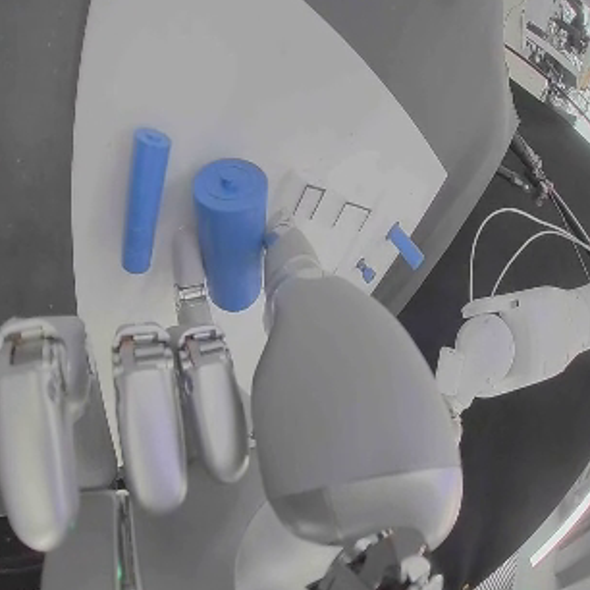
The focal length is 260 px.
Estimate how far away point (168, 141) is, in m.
0.083
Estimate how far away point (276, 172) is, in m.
0.139
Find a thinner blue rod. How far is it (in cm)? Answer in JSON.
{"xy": [147, 197], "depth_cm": 8.8}
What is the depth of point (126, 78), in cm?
7.2
